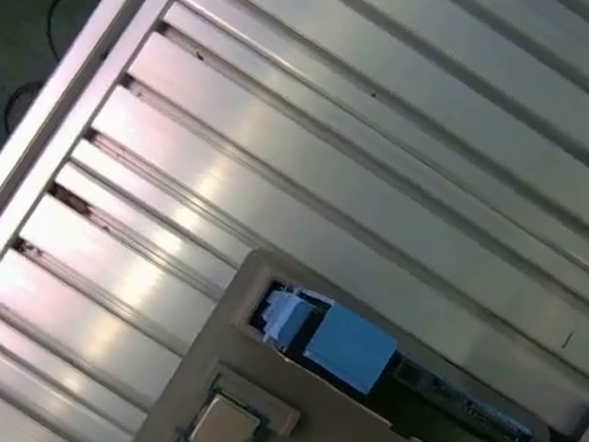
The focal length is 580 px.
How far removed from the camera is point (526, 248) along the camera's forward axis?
1.217 feet

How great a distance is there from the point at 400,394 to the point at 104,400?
21.0 centimetres

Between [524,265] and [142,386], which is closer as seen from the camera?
[142,386]

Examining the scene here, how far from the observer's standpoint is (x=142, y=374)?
33.8 centimetres

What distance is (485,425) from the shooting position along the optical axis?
0.654ft

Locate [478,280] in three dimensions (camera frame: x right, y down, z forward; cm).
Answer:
(11.5, 3.8, 36.5)

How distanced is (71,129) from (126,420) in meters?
0.181

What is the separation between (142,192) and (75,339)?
99mm

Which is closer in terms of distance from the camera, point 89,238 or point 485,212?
point 89,238

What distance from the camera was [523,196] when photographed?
1.230 feet

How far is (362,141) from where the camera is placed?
14.50 inches

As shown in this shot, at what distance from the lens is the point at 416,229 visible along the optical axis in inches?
14.37

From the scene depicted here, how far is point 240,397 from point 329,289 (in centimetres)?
8.4

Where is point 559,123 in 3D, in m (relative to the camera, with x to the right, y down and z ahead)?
(0.168, -0.061, 0.382)

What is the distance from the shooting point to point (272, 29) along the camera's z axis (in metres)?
0.371

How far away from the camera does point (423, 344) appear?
1.174 feet

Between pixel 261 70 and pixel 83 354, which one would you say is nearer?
pixel 83 354

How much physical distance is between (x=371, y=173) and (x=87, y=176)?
0.175 meters

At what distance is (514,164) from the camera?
37.6 cm

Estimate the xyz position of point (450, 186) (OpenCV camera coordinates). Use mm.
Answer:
(97, -21, 370)
